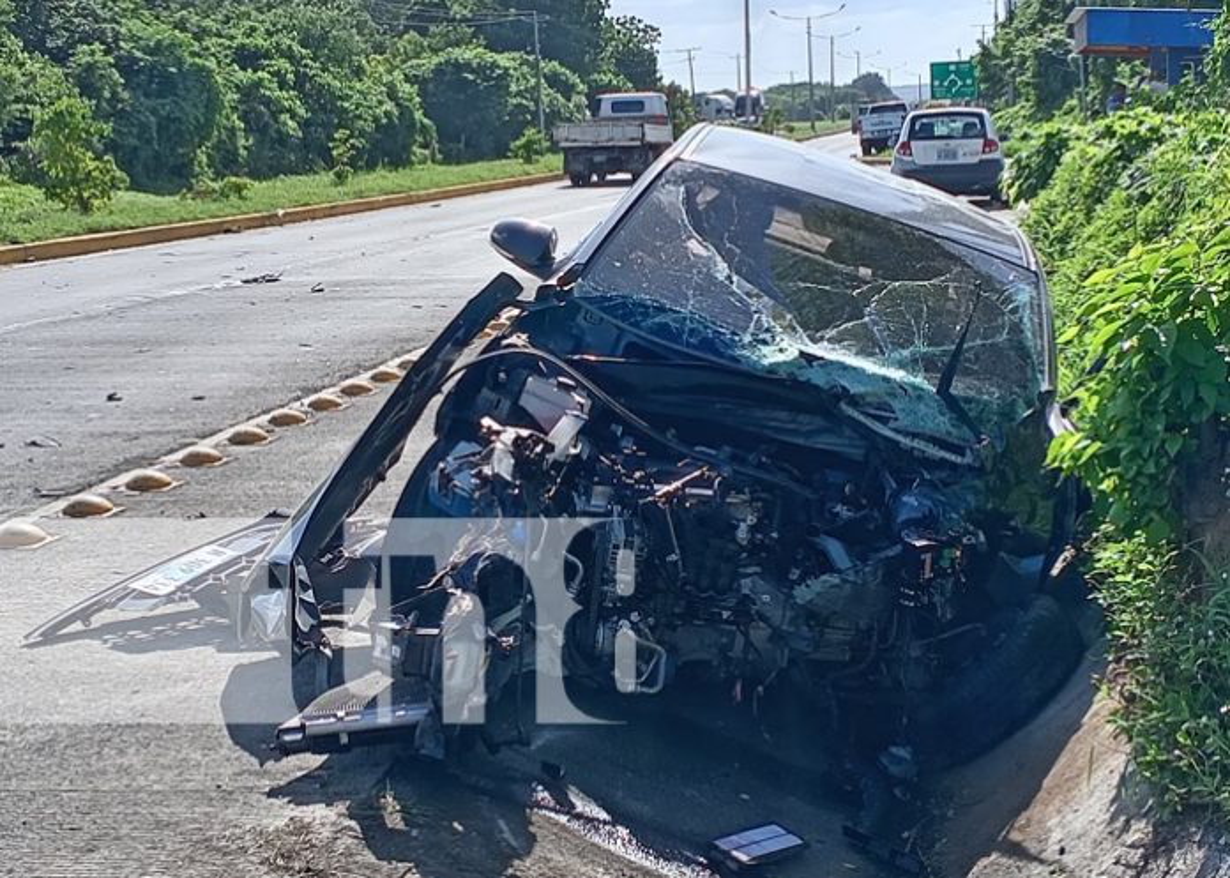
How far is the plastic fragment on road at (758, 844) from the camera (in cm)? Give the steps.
Edge pixels: (718, 859), (800, 836)
True size ≈ 22.5 cm
Apparent size = sqrt((800 - 718)^2 + (859 - 836)^2) = 85 px
Focal length ≈ 1560 px
Distance from the camera = focal length * true size / apparent size = 1560 * 22.5 / 85 = 412.9 cm
